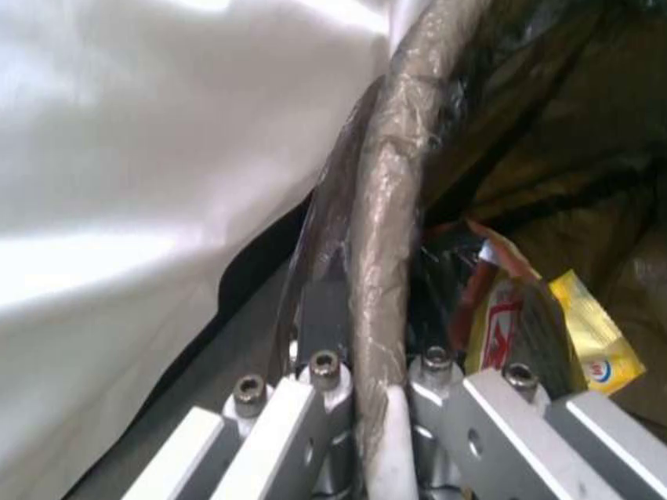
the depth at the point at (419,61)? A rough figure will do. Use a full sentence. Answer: From the lens, the point at (419,61) is about 126 millimetres away.
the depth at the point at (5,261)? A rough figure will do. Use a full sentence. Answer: From the lens, the point at (5,261) is about 139 millimetres away.
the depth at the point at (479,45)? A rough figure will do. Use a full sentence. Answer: From the lens, the point at (479,45) is about 140 millimetres away.
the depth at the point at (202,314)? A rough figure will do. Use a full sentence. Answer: From the lens, the point at (202,314) is about 261 millimetres away.
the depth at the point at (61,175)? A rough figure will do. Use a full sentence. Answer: From the lens, the point at (61,175) is about 150 millimetres away.
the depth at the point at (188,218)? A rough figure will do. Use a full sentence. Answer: From the lens, the point at (188,218) is about 197 millimetres away.
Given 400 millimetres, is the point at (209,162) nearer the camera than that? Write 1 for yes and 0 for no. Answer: 1
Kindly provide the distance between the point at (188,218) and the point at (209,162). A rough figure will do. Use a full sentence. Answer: Measured in 3D, the distance from the point at (188,218) to the point at (209,162) is 24 millimetres.
